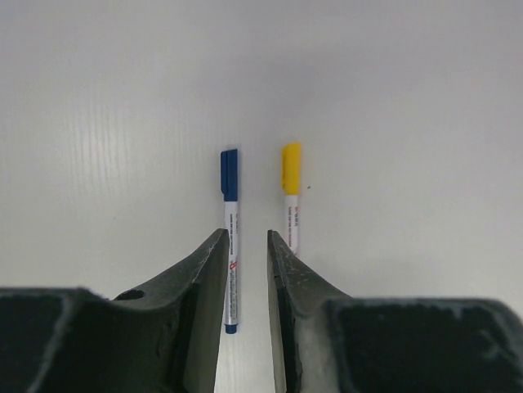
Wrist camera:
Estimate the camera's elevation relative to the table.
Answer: 9.9 inches
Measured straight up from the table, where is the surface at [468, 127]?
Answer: 0.0 inches
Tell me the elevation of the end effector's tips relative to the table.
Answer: 4.0 inches
